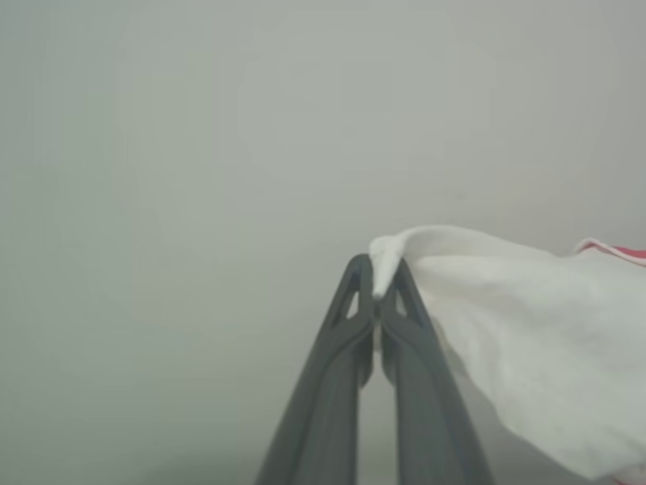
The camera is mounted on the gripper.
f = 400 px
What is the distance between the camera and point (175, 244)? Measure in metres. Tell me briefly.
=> The distance between the lens and point (175, 244) is 0.410 m.
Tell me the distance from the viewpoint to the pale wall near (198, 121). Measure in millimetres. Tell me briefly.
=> Looking through the camera, the pale wall near (198, 121) is about 371 mm away.
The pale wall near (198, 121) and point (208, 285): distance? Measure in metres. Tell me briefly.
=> The actual distance between the pale wall near (198, 121) and point (208, 285) is close to 0.159 m.
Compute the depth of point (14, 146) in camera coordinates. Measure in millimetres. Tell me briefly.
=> Point (14, 146) lies at roughly 401 mm from the camera.
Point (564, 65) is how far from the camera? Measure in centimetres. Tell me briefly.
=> From the lens, point (564, 65) is about 30.9 cm away.
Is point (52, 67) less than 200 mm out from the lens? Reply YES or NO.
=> NO
